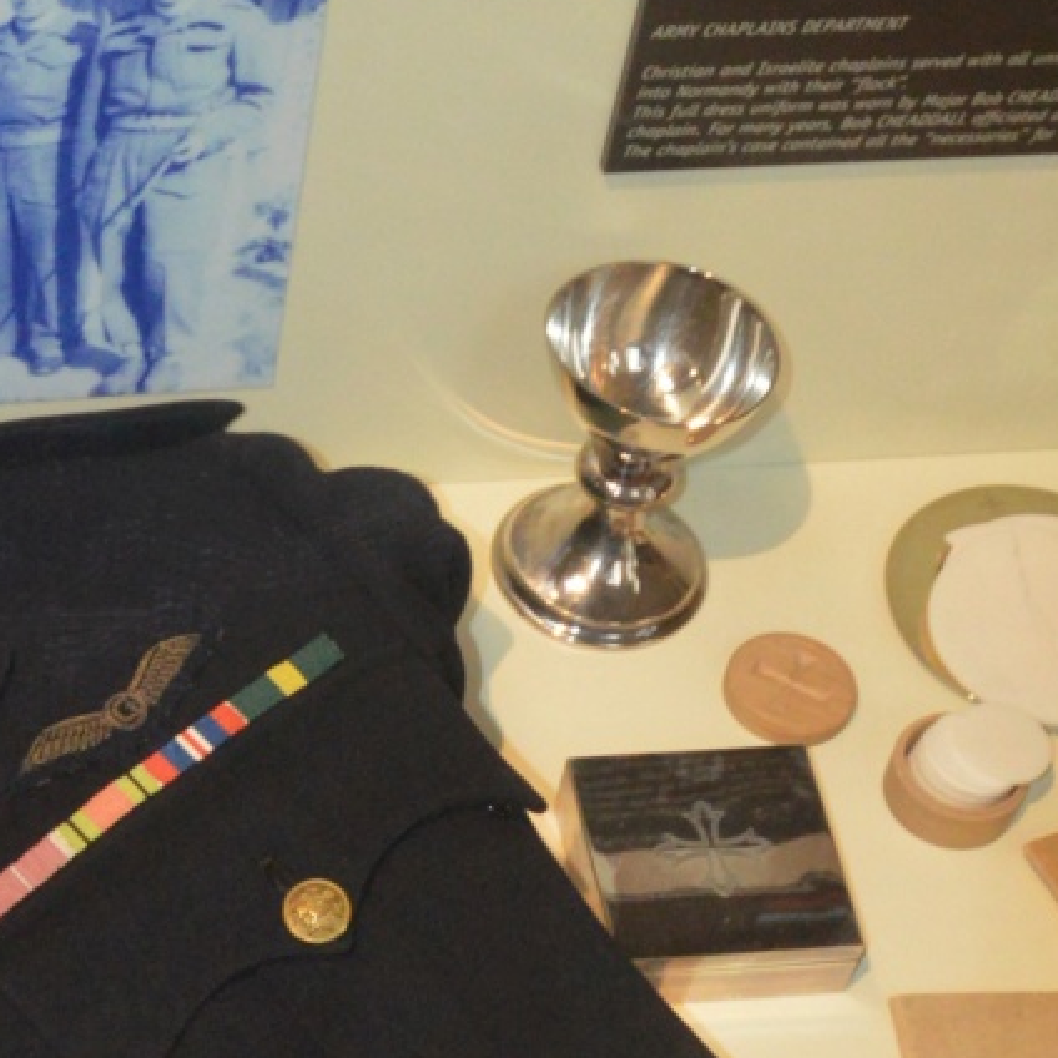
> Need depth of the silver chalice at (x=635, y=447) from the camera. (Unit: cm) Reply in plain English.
From the lens, the silver chalice at (x=635, y=447) is about 118.8 centimetres away.
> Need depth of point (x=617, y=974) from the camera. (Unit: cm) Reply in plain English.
From the lens, point (x=617, y=974) is about 113.3 centimetres away.
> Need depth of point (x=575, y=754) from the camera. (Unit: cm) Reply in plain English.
From the lens, point (x=575, y=754) is about 121.5 centimetres away.
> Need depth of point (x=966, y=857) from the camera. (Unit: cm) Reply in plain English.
From the lens, point (x=966, y=857) is about 121.2 centimetres away.
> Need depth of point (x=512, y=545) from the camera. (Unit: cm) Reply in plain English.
From the lens, point (x=512, y=545) is about 124.9 centimetres away.
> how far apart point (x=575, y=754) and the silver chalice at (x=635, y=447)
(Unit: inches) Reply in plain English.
Measured in 3D, the distance from point (x=575, y=754) to the silver chalice at (x=635, y=447) is 3.5 inches.
